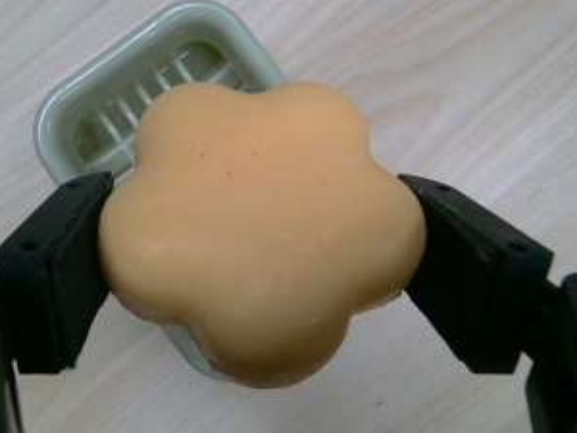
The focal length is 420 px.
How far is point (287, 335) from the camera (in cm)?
6.8
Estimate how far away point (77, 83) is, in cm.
14.3
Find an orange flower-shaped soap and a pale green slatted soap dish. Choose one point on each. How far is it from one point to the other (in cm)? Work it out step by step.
Orange flower-shaped soap: at (262, 228), depth ≈ 7.1 cm
Pale green slatted soap dish: at (195, 45), depth ≈ 15.5 cm
Offset across the image ≈ 6.5 cm
Depth offset = 15.5 - 7.1 = 8.4 cm
Distance = √(offset across the image² + depth offset²) = √(6.5² + 8.4²) = 10.6 cm
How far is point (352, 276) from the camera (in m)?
0.071
